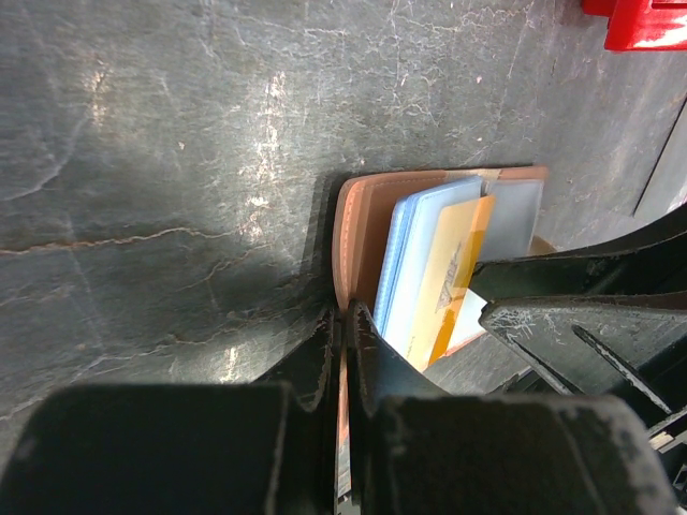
(1) For this image, determine the depth of the surface at (x=419, y=235). I need it in centimeters.
Solution: 14.0
(2) Need to know how much deeper the surface at (x=550, y=175) is than the surface at (x=377, y=241). I need it in centimeters.
Solution: 10.8
(3) How far is the surface at (x=563, y=70) to the surface at (x=110, y=343) (centimeters)?
Solution: 22.4
